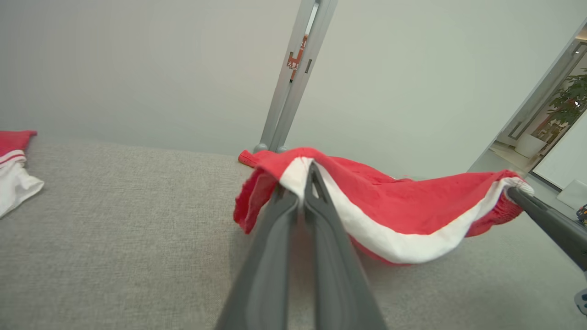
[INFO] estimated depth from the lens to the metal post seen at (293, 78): 577 millimetres
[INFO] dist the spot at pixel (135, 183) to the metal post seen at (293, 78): 454 millimetres
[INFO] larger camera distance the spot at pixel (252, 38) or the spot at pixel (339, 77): the spot at pixel (339, 77)
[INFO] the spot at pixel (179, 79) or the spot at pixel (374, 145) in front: the spot at pixel (179, 79)
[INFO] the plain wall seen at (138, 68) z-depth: 463 millimetres
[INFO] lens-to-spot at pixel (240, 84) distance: 543 millimetres
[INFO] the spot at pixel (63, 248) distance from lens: 150 millimetres
